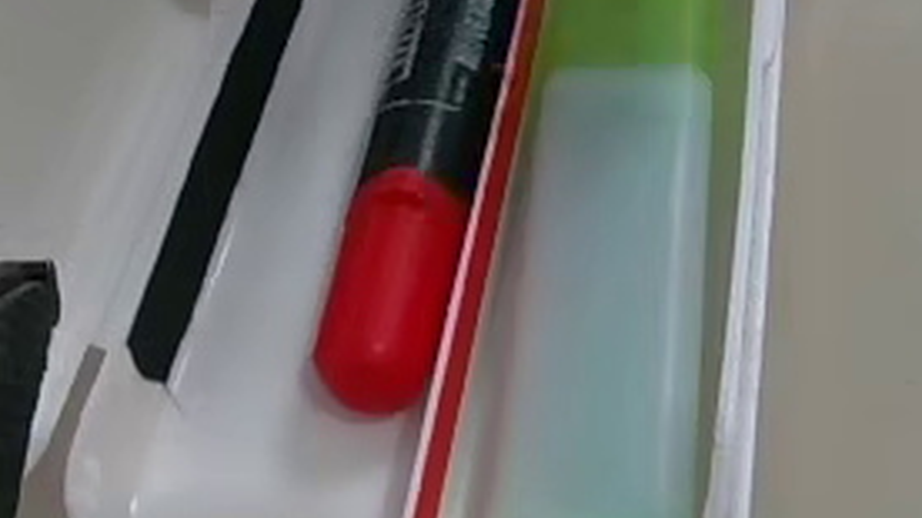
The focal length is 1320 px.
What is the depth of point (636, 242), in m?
0.180
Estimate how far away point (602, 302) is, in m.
0.176
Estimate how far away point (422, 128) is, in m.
0.196
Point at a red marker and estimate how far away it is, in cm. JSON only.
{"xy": [405, 225], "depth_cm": 18.7}
